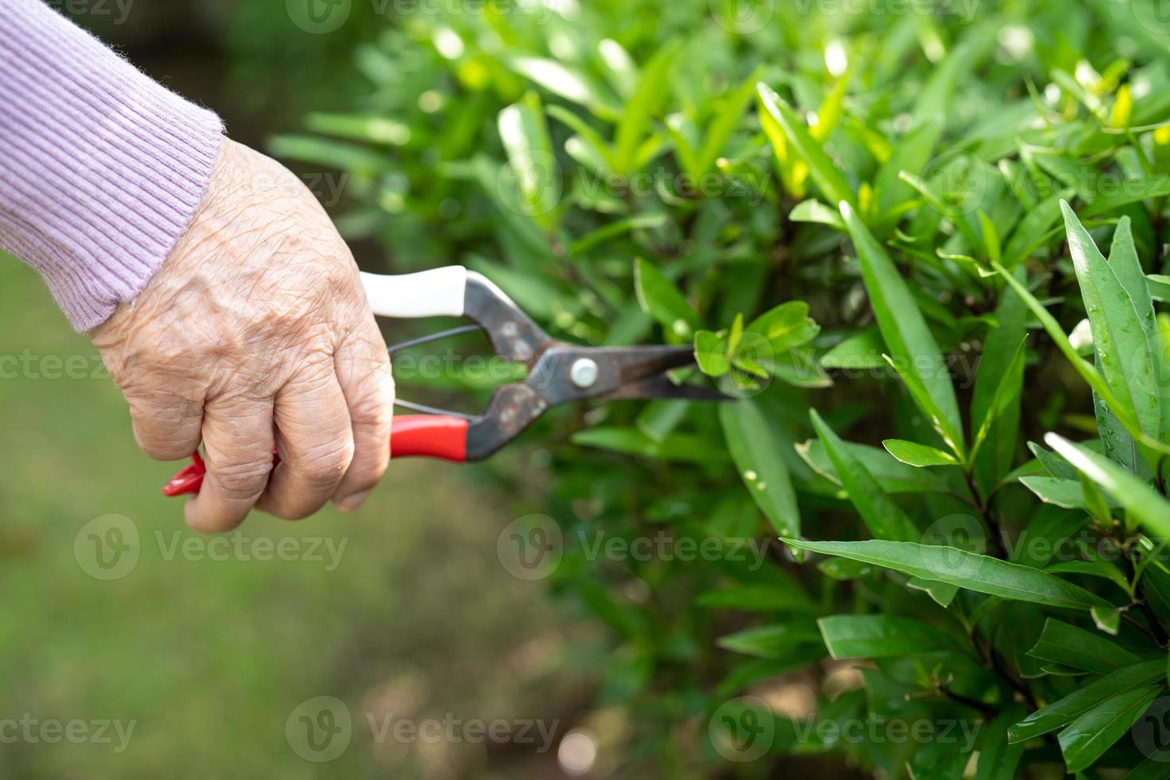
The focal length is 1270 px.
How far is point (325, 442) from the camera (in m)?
0.395
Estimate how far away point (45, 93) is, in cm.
37.2
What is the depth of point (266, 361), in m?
0.381
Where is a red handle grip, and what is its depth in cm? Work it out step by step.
Position in the image: (401, 445)
Opposite edges: (163, 486), (465, 430)
Apparent size = sqrt((465 - 163)^2 + (486 - 430)^2) = 307 px
Physical size ≈ 10.5 cm
Distance = focal length * physical size / apparent size = 1270 * 10.5 / 307 = 43.4 cm
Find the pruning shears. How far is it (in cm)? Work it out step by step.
Position in the image: (509, 345)
Opposite edges: (163, 490), (692, 354)
Apparent size = sqrt((692 - 163)^2 + (490 - 354)^2) = 546 px
Physical size ≈ 18.9 cm
Distance = focal length * physical size / apparent size = 1270 * 18.9 / 546 = 44.0 cm
